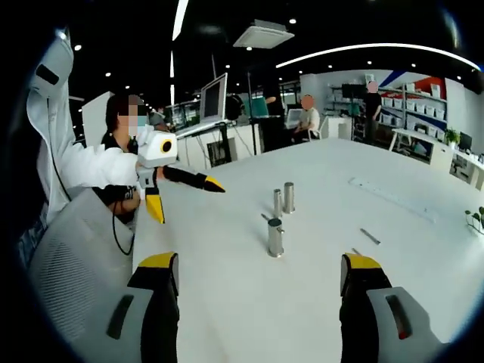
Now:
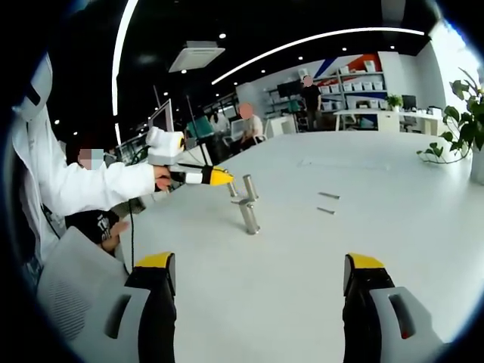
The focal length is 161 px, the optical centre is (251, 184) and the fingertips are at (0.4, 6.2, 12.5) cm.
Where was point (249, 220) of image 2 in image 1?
[275, 242]
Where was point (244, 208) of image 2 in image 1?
[273, 229]
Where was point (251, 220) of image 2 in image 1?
[277, 243]
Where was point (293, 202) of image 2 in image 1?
[329, 230]
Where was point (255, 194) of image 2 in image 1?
[292, 206]
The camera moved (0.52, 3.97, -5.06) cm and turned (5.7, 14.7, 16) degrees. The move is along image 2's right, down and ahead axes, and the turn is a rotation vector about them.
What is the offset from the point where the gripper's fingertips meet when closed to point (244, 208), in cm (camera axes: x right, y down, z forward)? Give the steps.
Match in image 1: (273, 229)
Lens distortion: small
Corrected for the turn = (273, 229) rotated by (-5.7, -14.7, -16) degrees = (246, 244)
Parallax in y = 244 - 208 = 36 px
Pixels from centre = 244 - 184 = 60 px
Depth = (focal length * move down - pixels from centre * move ahead) / parallax = (161 * 3.97 - 60 * (-5.06)) / 36 = (639.17 - (-303.6)) / 36 = 942.77 / 36 = 26.2 cm
Right of the camera = (x - centre x) * depth / focal length = (244 - 251) * 26.2 / 161 = -1.1 cm
Down from the camera = (y - centre y) * depth / focal length = (208 - 184) * 26.2 / 161 = 3.9 cm
From the fingertips = (right, down, depth) - fingertips = (-1.1, 3.9, 26.2) - (0.4, 6.2, 12.5) = (-1.5, -2.3, 13.7) cm
If I closed now, would that point be between the fingertips? no
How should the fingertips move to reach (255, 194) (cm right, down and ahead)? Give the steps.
Match in image 1: (292, 206)
Lens distortion: small
Corrected for the turn = (292, 206) rotated by (-5.7, -14.7, -16) degrees = (257, 215)
Parallax in y = 215 - 194 = 21 px
Pixels from centre = 215 - 184 = 31 px
Depth = (focal length * move down - pixels from centre * move ahead) / parallax = (161 * 3.97 - 31 * (-5.06)) / 21 = (639.17 - (-156.86)) / 21 = 796.03 / 21 = 37.9 cm
Right of the camera ~ 0.8 cm
Down from the camera ~ 2.3 cm
From the fingertips = (right, down, depth) - fingertips = (0.8, 2.3, 37.9) - (0.4, 6.2, 12.5) = (0.4, -3.9, 25.4) cm
If I closed now, would that point be between the fingertips? no
